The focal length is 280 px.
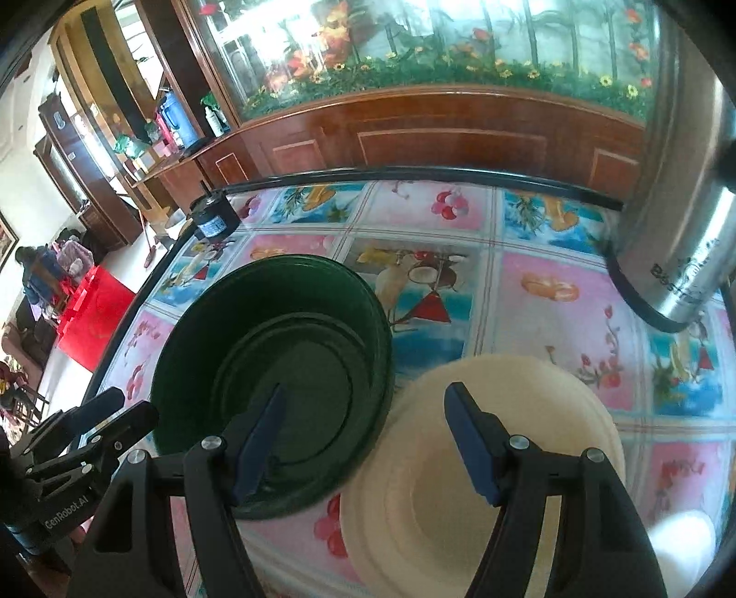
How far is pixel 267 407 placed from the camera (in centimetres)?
9.3

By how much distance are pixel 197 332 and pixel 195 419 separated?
0.223 ft

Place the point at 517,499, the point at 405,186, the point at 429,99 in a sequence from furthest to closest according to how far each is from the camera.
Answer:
the point at 429,99 > the point at 405,186 > the point at 517,499

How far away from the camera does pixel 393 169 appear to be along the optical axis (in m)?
0.333

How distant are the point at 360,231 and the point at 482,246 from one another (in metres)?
0.123

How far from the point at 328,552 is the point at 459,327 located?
0.181m

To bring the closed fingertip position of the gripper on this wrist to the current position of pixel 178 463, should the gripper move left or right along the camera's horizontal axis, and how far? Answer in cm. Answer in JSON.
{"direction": "left", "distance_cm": 5.7}

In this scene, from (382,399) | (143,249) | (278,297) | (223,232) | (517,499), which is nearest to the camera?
(517,499)

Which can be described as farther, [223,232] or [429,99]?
[429,99]

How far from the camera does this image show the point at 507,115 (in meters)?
0.645

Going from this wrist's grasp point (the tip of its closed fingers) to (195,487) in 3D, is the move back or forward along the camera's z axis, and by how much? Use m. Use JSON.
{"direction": "back", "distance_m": 0.078}

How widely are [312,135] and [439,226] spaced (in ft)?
3.146

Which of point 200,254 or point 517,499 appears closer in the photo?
point 517,499

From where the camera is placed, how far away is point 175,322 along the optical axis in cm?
28.6

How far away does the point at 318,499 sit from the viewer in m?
0.105

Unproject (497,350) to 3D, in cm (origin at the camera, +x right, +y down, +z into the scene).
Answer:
(9.2, 2.7, 18.2)

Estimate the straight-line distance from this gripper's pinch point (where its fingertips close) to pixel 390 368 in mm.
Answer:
15

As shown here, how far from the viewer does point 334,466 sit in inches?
4.25

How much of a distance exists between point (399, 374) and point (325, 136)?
1.055 m

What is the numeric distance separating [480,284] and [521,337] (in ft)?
0.182

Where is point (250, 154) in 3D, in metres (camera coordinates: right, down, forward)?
(-0.533, -0.729, 1.096)

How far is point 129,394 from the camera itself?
0.796 feet

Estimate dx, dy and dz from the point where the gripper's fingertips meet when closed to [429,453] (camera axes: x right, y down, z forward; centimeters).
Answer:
(3.3, 3.9, 0.6)

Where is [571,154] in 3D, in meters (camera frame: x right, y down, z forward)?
(0.683, -0.521, 0.645)

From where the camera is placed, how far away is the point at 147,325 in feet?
0.990

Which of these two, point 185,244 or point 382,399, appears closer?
point 382,399

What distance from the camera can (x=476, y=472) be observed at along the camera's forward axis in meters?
0.072
